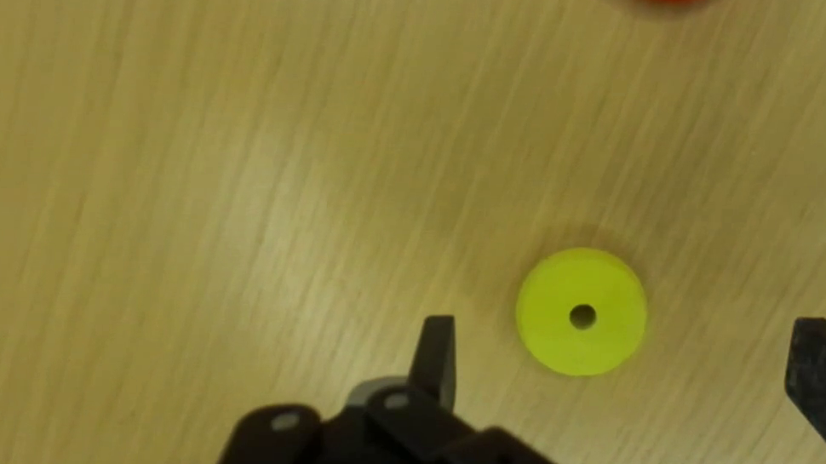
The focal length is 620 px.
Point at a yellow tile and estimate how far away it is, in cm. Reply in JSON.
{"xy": [583, 346], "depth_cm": 17.5}
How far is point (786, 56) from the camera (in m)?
0.164
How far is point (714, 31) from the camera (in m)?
0.163
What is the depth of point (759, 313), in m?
0.182
